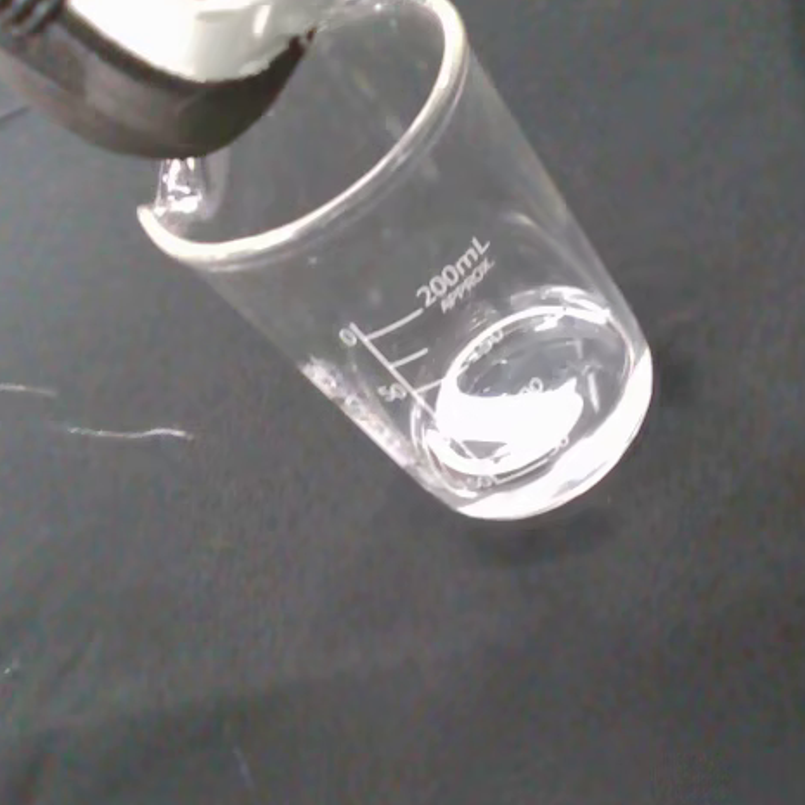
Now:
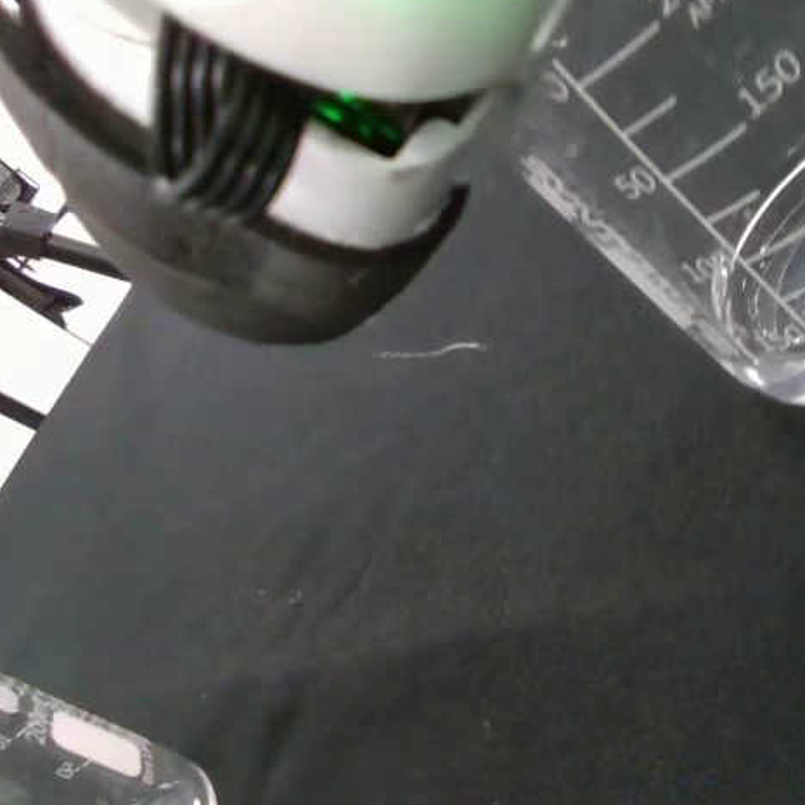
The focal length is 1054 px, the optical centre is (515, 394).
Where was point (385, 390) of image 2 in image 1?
[79, 466]
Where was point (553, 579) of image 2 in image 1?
[289, 648]
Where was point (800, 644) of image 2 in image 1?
[490, 692]
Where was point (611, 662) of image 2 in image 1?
[348, 712]
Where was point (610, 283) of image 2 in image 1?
[310, 393]
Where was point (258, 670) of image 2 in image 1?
out of view
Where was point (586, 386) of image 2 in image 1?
[299, 484]
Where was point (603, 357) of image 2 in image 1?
[312, 460]
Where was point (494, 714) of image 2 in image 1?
[249, 760]
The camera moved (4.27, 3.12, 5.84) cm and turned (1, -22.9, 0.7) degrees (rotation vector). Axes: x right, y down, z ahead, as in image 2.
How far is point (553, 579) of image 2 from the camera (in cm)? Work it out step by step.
Match in image 1: (289, 648)
Lens distortion: small
With the camera's turn undone = (289, 648) rotated by (-1, 22.9, -0.7) degrees = (719, 667)
Parallax in x = 719 − 553 = 166 px
Pixels from centre = 719 − 515 = 204 px
Depth = (focal length × move right − pixels from centre × move ahead) ÷ parallax = (1054 × 4.27 − 204 × 5.84) ÷ 166 = (4500.58 − 1191.36) ÷ 166 = 3309.22 ÷ 166 = 19.9 cm
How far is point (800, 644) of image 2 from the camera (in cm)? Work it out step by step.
Match in image 1: (490, 692)
Lens distortion: small
With the camera's turn undone = (490, 692) rotated by (-1, 22.9, -0.7) degrees = (936, 733)
Parallax in x = 936 − 800 = 136 px
Pixels from centre = 936 − 515 = 421 px
Depth = (focal length × move right − pixels from centre × move ahead) ÷ parallax = (1054 × 4.27 − 421 × 5.84) ÷ 136 = (4500.58 − 2458.64) ÷ 136 = 2041.94 ÷ 136 = 15.0 cm
